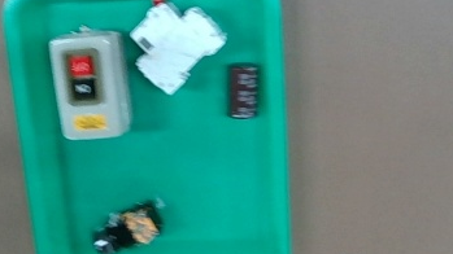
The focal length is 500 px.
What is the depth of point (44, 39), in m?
0.505
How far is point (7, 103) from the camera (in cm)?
52.4
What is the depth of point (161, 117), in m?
0.515
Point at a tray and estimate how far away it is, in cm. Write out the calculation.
Location: (217, 169)
Edges: (21, 142), (285, 129)
Size in pixels = √((285 − 21)² + (142 − 129)²) = 264 px
Actual size ≈ 26.5 cm
Distance = focal length × actual size / size in pixels = 500 × 26.5 / 264 = 50.2 cm
